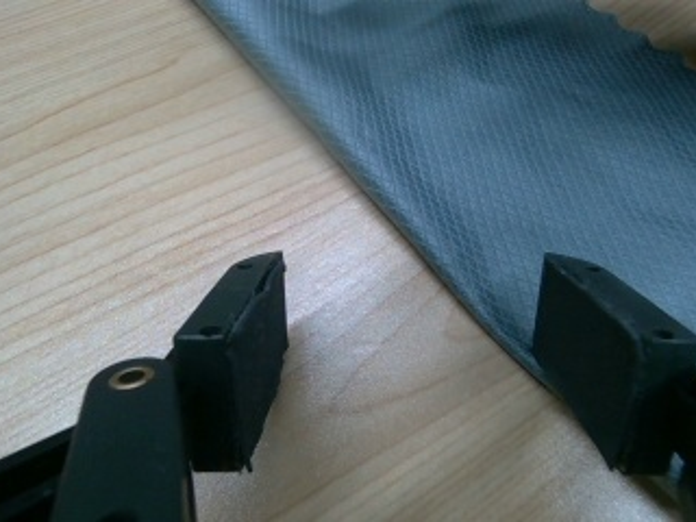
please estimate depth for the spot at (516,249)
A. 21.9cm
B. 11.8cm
B.
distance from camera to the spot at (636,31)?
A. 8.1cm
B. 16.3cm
B.
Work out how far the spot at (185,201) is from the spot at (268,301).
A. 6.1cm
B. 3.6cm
A.
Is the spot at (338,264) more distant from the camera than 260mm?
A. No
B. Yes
A.
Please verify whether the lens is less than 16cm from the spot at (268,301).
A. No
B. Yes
B.
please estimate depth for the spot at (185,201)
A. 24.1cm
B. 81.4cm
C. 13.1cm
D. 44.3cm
C.
